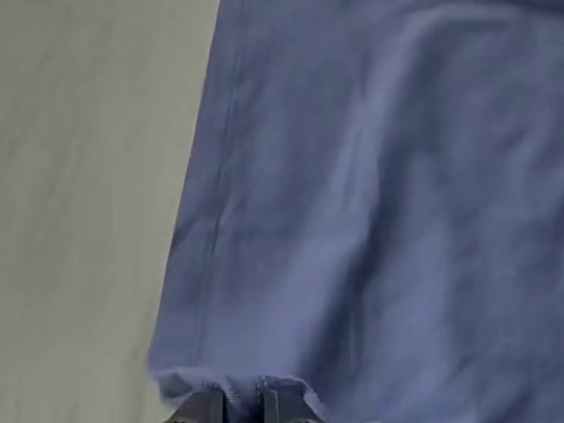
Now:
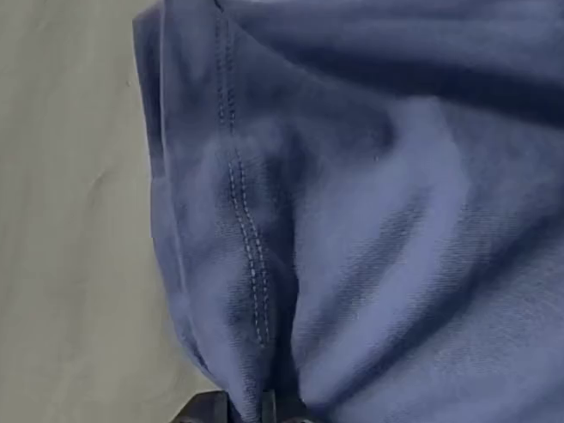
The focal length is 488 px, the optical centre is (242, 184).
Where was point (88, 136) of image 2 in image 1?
[67, 360]
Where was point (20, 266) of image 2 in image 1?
out of view
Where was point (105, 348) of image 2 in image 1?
out of view
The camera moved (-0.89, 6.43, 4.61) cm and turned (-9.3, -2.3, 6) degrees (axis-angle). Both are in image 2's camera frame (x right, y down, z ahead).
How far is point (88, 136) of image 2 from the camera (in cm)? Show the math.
Same point in image 1: (67, 360)
Lens distortion: too large to triangulate
Estimated depth ≈ 15.4 cm
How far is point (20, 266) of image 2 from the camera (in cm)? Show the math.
Same point in image 1: out of view, so can't triangulate
Estimated depth ≈ 13.5 cm
